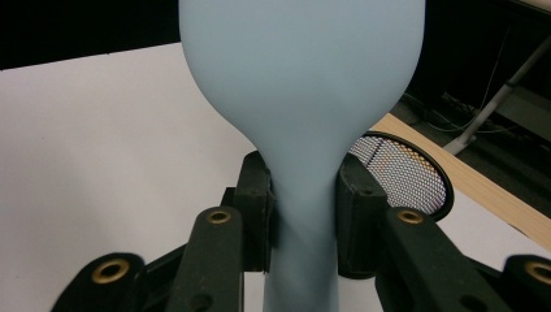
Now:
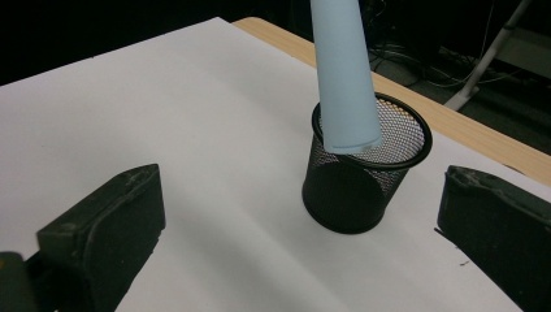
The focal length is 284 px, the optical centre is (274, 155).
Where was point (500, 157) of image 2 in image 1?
[505, 215]
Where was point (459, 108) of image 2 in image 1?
[456, 153]
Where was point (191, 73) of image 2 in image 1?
hidden
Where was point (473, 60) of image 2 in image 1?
[473, 110]
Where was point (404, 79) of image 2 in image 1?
[406, 118]
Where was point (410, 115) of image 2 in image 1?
[431, 165]
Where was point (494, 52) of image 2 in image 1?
[494, 106]
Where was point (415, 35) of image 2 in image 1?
[421, 78]
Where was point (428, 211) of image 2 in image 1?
hidden
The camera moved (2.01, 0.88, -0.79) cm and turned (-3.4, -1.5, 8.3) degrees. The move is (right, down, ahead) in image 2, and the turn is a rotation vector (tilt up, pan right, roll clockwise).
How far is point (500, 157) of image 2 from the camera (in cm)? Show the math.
Match in image 1: (505, 215)
Lens distortion: small
Corrected for the turn = (505, 215) rotated by (3.4, 1.5, -8.3) degrees = (521, 164)
Parallax in x = 521 - 500 = 21 px
Pixels from centre = 521 - 274 = 247 px
Depth = (focal length * move right - pixels from centre * move ahead) / parallax = (284 * 2.01 - 247 * (-0.79)) / 21 = (570.84 - (-195.13)) / 21 = 765.97 / 21 = 36.5 cm
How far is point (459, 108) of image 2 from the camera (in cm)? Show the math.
Match in image 1: (456, 153)
Lens distortion: small
Corrected for the turn = (456, 153) rotated by (3.4, 1.5, -8.3) degrees = (464, 109)
Parallax in x = 464 - 459 = 5 px, too small to triangulate
Depth by eye: about 143.1 cm
